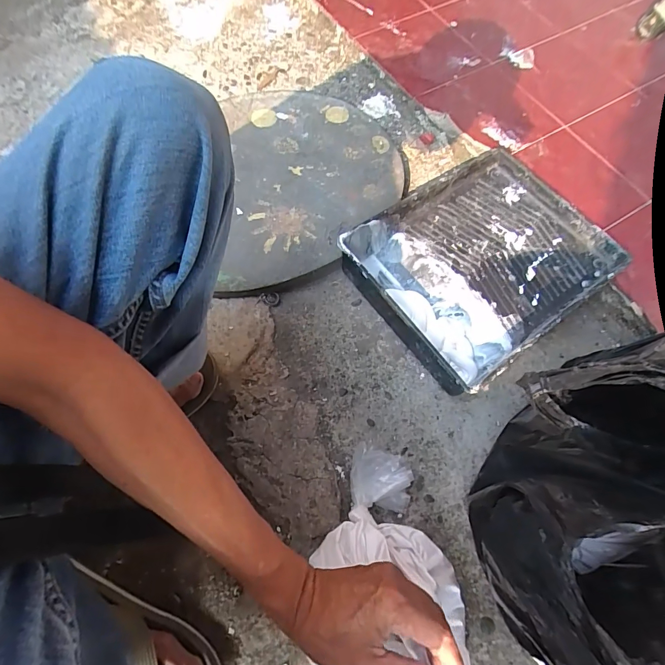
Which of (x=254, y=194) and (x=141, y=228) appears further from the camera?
(x=254, y=194)

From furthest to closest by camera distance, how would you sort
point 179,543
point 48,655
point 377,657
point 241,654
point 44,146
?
point 179,543, point 241,654, point 377,657, point 44,146, point 48,655

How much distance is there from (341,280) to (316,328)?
0.091 meters

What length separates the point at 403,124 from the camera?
764 millimetres

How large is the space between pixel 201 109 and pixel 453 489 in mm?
497

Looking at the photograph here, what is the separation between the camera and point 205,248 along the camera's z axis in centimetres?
30.4

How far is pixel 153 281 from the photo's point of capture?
278 millimetres

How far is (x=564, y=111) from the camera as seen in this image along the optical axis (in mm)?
741

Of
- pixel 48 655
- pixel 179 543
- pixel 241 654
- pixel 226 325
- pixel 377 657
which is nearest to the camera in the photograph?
pixel 48 655

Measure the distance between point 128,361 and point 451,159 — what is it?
0.680 metres

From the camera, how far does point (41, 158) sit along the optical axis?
0.783 feet

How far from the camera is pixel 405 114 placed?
768mm

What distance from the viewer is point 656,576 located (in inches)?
12.36

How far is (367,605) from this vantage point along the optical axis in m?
0.268

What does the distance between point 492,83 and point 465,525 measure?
0.785 m

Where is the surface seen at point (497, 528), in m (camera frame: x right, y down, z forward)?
(0.146, 0.173, 0.348)

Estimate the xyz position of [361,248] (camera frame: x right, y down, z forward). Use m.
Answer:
(0.047, -0.135, 0.634)

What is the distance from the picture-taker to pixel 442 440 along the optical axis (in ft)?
1.768

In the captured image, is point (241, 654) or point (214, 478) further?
point (241, 654)

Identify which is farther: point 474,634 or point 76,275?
point 474,634

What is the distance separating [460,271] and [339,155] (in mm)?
294

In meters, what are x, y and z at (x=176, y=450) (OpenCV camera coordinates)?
(-0.102, 0.077, 0.258)

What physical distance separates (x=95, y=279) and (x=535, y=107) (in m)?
0.810
